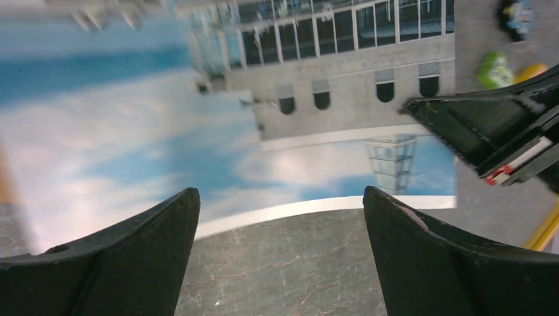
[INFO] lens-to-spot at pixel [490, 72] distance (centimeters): 44.4
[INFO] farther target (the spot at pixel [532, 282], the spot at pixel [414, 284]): spot at pixel [414, 284]
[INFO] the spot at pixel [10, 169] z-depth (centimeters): 22.9
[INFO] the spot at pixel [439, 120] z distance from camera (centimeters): 24.9
